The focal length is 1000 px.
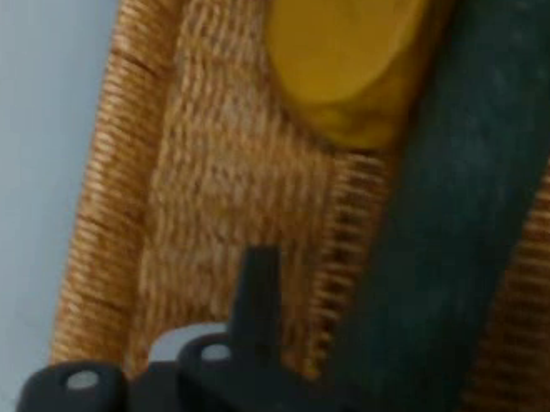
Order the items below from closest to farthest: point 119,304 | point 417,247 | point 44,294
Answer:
point 417,247
point 119,304
point 44,294

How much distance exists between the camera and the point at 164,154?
0.972 feet

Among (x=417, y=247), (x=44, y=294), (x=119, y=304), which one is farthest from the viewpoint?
(x=44, y=294)

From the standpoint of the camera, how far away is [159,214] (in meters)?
0.298

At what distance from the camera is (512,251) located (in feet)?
0.865

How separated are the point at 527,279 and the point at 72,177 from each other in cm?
26.7

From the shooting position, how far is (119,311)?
0.287 m

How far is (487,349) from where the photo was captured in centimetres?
29.5

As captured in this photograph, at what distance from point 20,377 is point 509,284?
0.255 metres

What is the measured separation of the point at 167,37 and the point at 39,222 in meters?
0.209

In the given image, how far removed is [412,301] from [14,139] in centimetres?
26.7

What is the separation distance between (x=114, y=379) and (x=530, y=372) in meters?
0.184

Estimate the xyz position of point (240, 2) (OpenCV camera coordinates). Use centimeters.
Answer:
(-1.1, -6.3, 31.2)

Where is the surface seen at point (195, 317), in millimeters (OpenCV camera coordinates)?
(-24, 34, 308)

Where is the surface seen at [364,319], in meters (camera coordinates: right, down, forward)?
(0.023, 0.029, 0.259)

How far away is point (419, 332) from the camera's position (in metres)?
0.253

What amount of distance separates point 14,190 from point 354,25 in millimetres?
243

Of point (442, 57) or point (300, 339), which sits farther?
point (300, 339)

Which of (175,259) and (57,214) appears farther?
(57,214)

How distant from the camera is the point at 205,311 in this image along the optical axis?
1.018ft

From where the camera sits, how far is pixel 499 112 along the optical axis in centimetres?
25.5

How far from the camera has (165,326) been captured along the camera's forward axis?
0.987ft

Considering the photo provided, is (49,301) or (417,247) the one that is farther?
(49,301)
